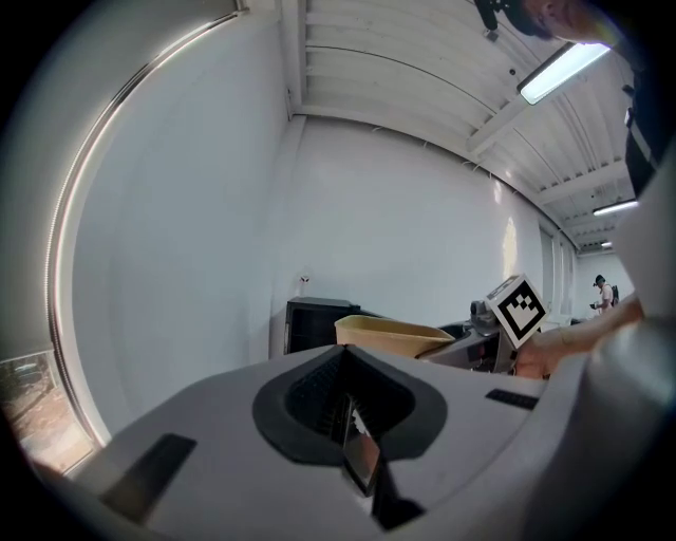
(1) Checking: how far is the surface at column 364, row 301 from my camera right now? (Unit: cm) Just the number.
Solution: 120.8
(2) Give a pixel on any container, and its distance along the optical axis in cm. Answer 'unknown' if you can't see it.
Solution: column 386, row 337, 17.8 centimeters
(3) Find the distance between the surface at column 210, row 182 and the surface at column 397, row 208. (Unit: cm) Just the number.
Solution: 131.2
